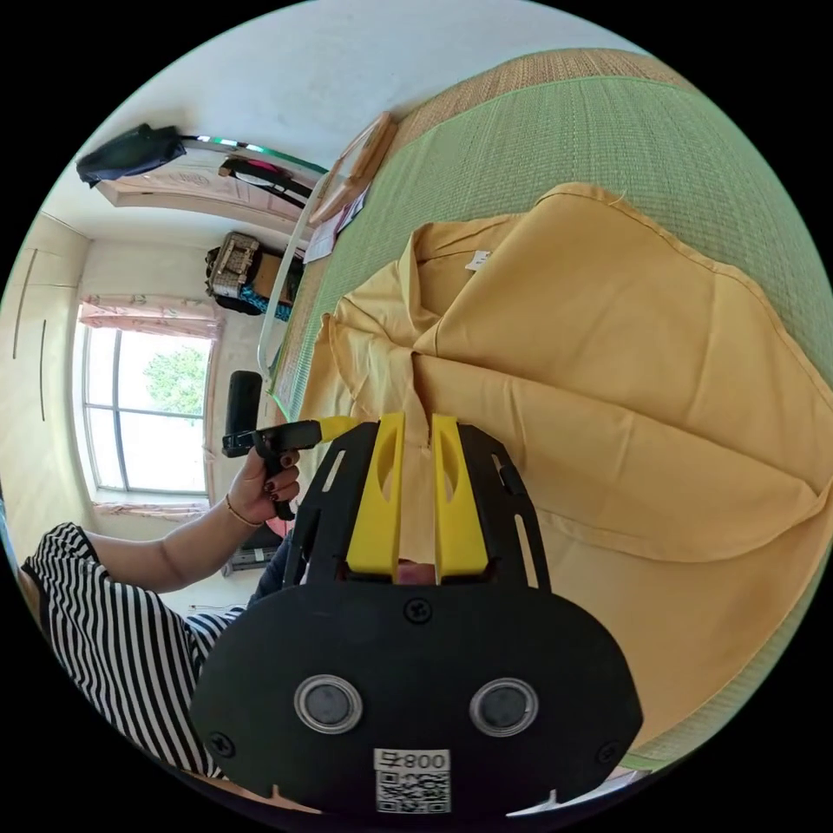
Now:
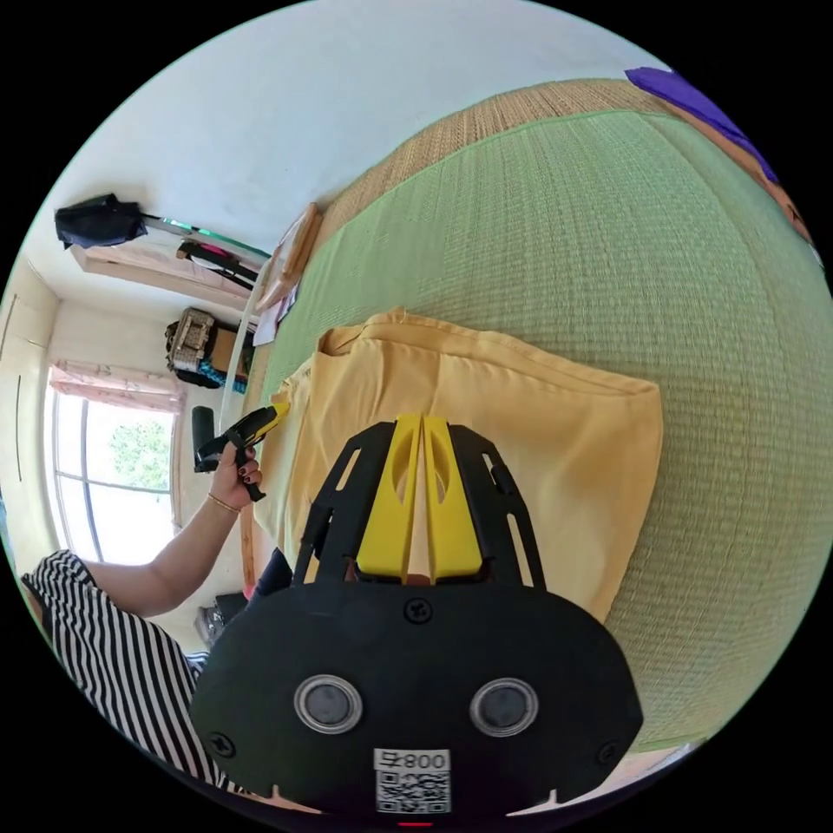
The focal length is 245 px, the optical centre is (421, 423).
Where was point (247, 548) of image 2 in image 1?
hidden
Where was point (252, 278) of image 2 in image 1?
[305, 194]
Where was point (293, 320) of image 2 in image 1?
[360, 227]
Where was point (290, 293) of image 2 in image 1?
[355, 201]
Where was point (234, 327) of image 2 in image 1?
[280, 252]
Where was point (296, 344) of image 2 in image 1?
[364, 252]
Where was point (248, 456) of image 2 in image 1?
moved
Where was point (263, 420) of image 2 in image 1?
moved
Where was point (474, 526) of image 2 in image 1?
on the gripper
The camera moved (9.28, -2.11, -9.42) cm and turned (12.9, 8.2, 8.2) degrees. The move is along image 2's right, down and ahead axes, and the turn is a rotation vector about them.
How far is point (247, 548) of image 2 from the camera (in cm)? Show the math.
Match in image 1: hidden, so can't triangulate
Estimated depth ≈ 231.8 cm
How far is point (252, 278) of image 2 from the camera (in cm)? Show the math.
Match in image 1: (305, 194)
Lens distortion: too large to triangulate
Estimated depth ≈ 87.8 cm
